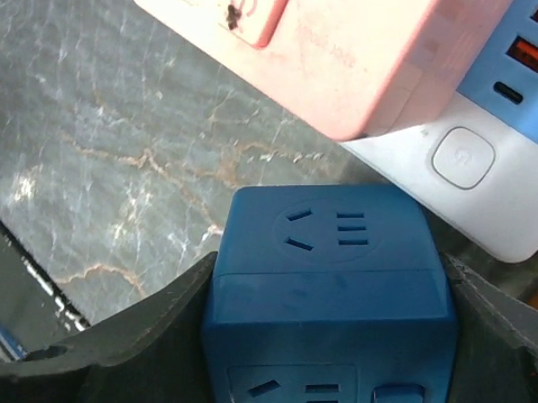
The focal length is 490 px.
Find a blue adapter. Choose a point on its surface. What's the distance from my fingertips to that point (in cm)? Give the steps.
Where the fingertips would meet: at (331, 261), depth ≈ 15.0 cm
Blue adapter: at (330, 323), depth ≈ 10.7 cm
Forward = object depth - fingertip depth = 10.7 - 15.0 = -4.3 cm
Right of the fingertips ≈ 0.0 cm
Down from the fingertips ≈ 0.9 cm
Total distance = sqrt(forward^2 + right^2 + down^2) = sqrt((-4.3)^2 + 0.0^2 + 0.9^2) = 4.4 cm
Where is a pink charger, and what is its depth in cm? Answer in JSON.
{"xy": [347, 20], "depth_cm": 8.2}
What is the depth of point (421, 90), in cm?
10.4
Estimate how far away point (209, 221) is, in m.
0.218
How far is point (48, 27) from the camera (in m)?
0.235
